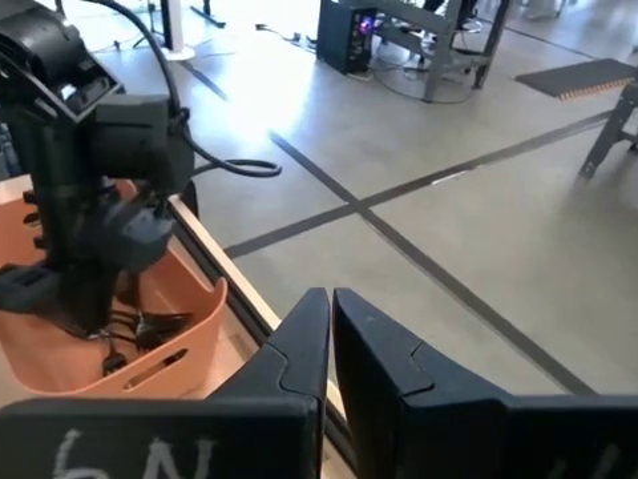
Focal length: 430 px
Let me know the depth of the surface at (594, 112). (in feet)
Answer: 11.3
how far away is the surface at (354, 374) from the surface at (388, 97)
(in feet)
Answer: 11.2
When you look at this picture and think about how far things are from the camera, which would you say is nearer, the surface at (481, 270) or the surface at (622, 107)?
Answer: surface at (481, 270)
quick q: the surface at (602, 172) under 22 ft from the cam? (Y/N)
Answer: Y
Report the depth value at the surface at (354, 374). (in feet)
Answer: 0.3
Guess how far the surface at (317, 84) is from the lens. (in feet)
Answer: 11.1
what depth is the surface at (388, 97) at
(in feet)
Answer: 10.8
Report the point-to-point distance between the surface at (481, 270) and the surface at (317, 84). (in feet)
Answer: 7.0
